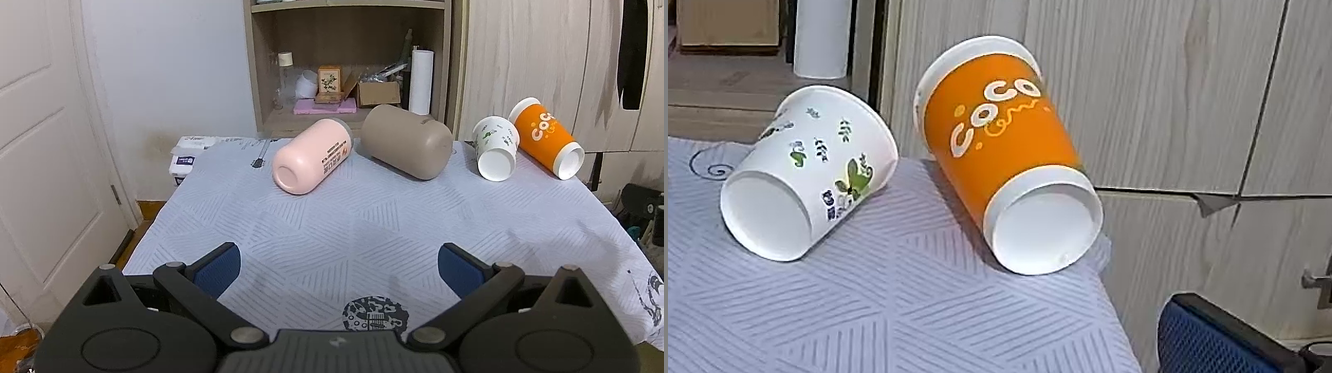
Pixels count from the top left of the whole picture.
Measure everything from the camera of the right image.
The true width of the orange paper cup at pixel (1008, 156) is 3 inches.
Seen from the camera, the orange paper cup at pixel (1008, 156) lies at a depth of 15 inches.
